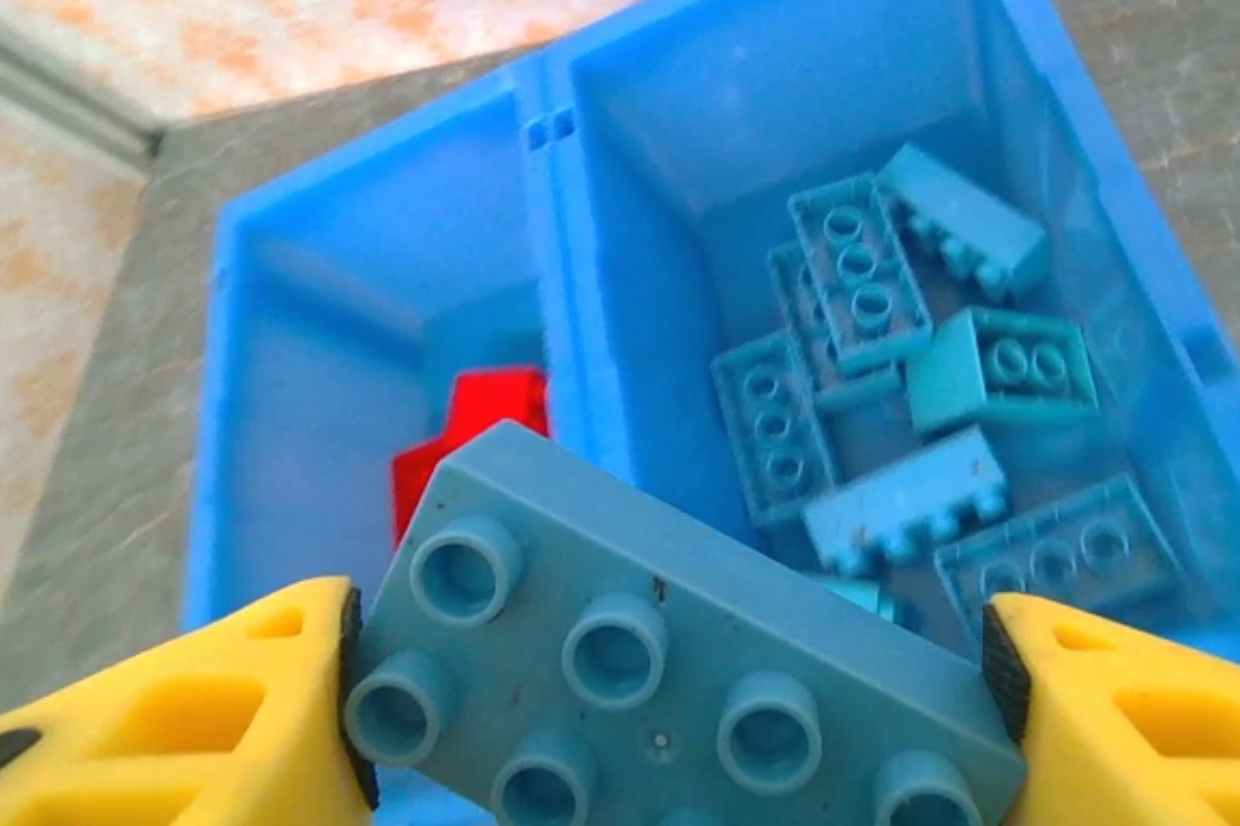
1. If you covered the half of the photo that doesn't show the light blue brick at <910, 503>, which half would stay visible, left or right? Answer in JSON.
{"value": "right"}
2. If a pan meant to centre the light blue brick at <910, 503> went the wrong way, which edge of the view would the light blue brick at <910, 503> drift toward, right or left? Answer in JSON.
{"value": "right"}
